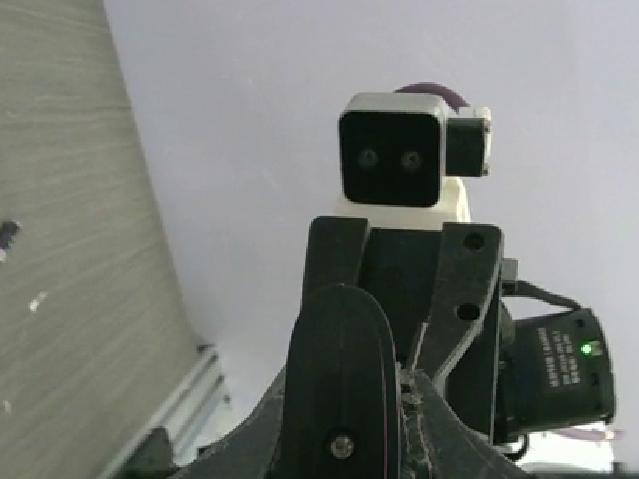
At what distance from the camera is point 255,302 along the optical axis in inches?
33.06

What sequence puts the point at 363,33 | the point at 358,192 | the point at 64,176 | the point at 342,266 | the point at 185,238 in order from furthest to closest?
the point at 185,238 → the point at 363,33 → the point at 64,176 → the point at 358,192 → the point at 342,266

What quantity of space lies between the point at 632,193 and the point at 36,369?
0.648m

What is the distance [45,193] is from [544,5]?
1.799 feet

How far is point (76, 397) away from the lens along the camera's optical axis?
542mm

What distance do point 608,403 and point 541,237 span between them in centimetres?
51.2

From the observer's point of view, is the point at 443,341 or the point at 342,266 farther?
the point at 342,266

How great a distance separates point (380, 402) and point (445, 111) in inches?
7.72

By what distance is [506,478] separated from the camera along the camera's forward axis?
0.078m

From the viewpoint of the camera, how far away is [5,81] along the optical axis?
54.6cm

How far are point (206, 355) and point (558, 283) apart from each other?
440 millimetres

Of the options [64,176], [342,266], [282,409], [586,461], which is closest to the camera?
[282,409]

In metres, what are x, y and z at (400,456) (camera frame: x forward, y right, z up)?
(0.096, 0.012, -0.032)

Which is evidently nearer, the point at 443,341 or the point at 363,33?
the point at 443,341

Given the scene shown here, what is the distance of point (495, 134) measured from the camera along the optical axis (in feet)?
2.531

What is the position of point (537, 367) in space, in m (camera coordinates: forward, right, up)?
(0.304, 0.102, -0.060)

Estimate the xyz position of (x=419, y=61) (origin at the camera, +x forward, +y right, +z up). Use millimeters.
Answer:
(768, 114, 199)

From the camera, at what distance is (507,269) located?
26.0 centimetres

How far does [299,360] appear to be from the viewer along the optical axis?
0.322ft

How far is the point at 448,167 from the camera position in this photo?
272 millimetres

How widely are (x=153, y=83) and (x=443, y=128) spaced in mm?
601

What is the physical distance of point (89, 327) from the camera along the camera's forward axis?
58.7 cm
